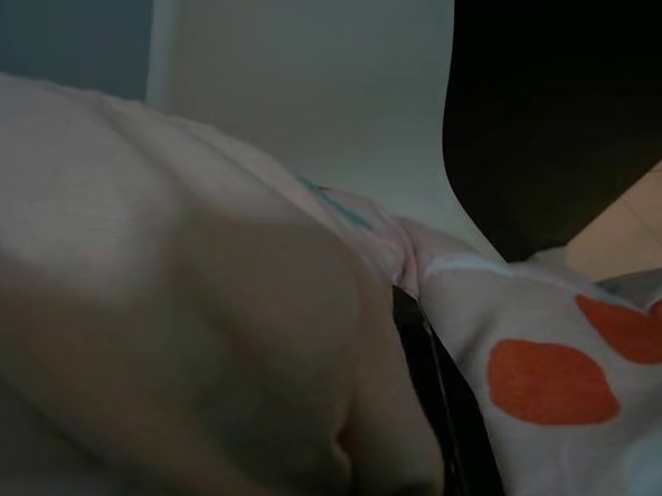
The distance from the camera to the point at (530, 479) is 6.7 cm.
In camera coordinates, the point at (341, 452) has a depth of 6.1 cm.
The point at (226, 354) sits 6.1 cm from the camera.
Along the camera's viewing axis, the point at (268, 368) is 6.1 cm out.
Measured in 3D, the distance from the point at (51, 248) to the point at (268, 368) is 3.3 cm.
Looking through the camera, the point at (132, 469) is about 6.1 cm away.
